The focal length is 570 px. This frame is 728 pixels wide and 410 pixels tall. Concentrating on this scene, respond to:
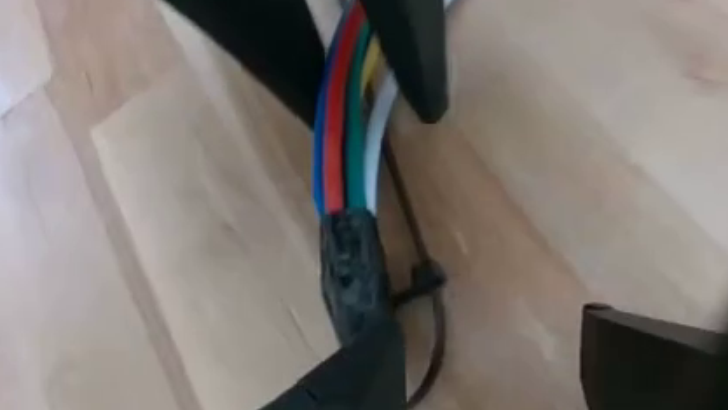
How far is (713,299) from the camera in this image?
116mm

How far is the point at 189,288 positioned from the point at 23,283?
0.065 meters

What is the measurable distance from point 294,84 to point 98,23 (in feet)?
0.394

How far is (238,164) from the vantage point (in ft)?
0.598

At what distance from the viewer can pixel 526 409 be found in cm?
12.4

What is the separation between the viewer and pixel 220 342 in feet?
0.530

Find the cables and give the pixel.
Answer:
(346, 124)

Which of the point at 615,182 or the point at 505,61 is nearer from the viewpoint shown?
the point at 615,182

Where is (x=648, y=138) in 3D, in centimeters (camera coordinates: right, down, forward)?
(7.2, -1.7, 13.5)

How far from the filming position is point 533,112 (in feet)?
0.492

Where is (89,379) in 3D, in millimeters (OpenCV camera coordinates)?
(-79, 51, 174)

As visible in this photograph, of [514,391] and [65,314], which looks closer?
[514,391]

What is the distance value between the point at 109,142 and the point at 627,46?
17.1cm

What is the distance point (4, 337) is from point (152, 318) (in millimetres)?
56

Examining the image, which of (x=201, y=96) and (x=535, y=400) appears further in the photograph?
(x=201, y=96)

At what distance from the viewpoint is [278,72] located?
0.153 meters

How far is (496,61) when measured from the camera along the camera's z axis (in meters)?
0.160

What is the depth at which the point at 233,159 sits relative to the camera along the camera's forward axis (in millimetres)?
184
